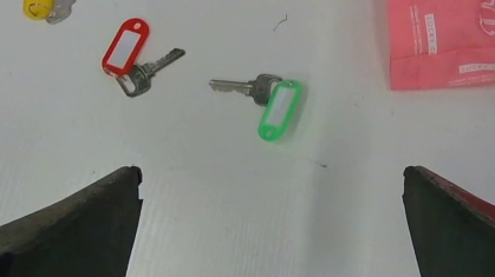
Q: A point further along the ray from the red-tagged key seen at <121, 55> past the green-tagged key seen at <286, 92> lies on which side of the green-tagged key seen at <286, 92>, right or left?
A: right
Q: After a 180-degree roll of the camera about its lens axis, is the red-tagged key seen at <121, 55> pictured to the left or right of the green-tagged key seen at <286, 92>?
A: right
